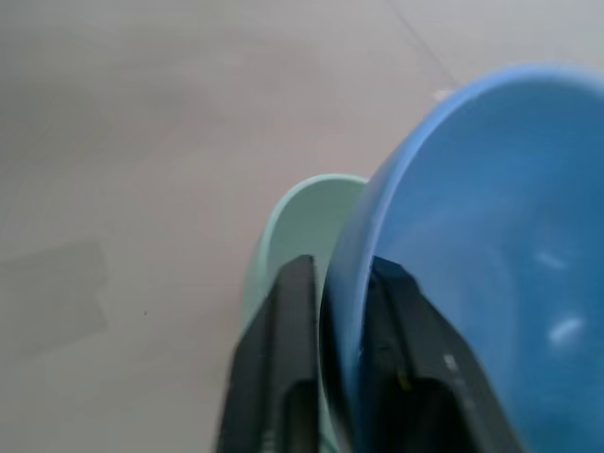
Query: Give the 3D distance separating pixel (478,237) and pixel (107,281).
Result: 18.8 centimetres
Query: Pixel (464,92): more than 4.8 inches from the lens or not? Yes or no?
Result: no
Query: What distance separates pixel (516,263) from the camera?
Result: That's 14.4 centimetres.
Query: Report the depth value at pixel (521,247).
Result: Looks like 14.2 centimetres.
